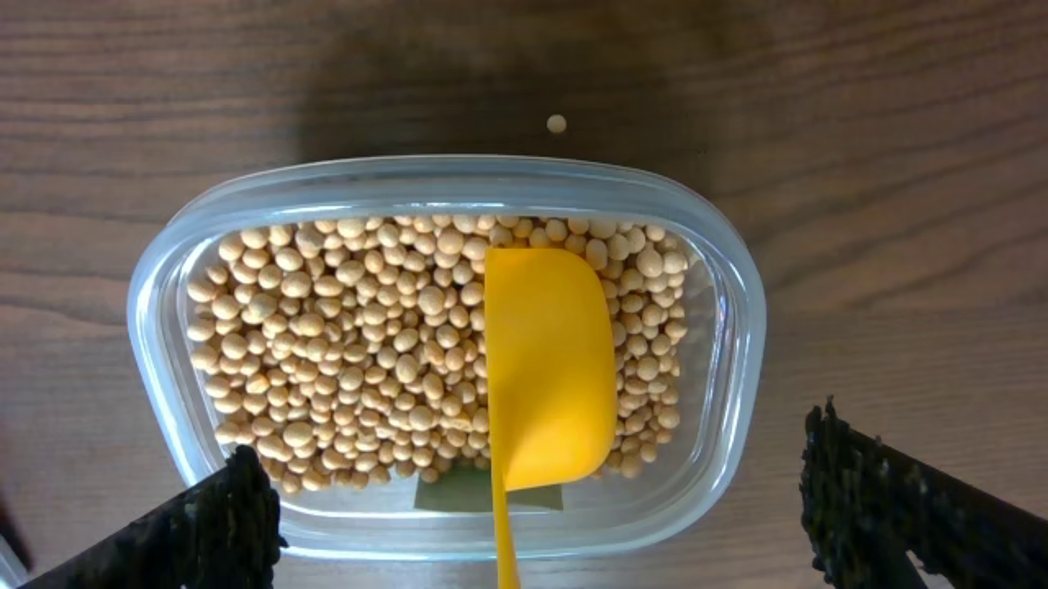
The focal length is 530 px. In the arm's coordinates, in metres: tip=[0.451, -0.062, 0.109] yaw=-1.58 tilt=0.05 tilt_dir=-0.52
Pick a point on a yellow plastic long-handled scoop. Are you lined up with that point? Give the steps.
Yellow plastic long-handled scoop: at (547, 324)
Going straight down, the gripper lands at: (515, 374)
Error right in the image ≈ 0.008 m
Error up in the image ≈ 0.011 m
Image right, in the arm's axes = (cos(yaw), sin(yaw)) = (cos(-1.58), sin(-1.58)) = (-0.009, -1.000)
Image up, in the arm's axes = (-sin(yaw), cos(yaw)) = (1.000, -0.009)
Move = error right × image right + error up × image up = 0.008 × (-0.009, -1.000) + 0.011 × (1.000, -0.009) = (0.011, -0.008) m
Goal = tip + move = (0.451, -0.062) + (0.011, -0.008) = (0.462, -0.070) m
Distance to move = √(0.011² + (-0.008)²) = 0.014 m
Lined up (within 0.02 m)? 0.014 < 0.02, so yes
